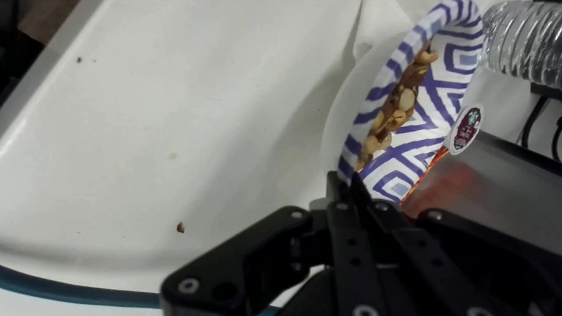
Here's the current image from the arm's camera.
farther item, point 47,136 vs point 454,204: Point 454,204
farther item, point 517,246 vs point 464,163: Point 464,163
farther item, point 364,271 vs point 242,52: Point 242,52
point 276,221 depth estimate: 11.5 centimetres
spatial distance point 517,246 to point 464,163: 30.7 centimetres
